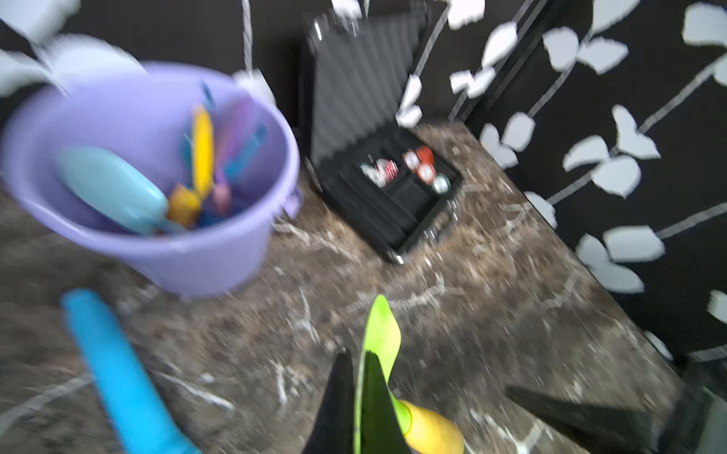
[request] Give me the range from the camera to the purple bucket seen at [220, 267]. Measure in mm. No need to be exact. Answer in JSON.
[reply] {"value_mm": 262}
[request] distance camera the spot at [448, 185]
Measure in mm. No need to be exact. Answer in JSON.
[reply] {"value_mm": 558}
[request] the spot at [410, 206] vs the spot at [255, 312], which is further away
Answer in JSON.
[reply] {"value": "spot at [410, 206]"}
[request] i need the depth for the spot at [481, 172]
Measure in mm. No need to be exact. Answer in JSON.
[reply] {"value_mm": 676}
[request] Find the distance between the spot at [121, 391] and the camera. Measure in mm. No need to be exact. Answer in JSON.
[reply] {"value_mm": 239}
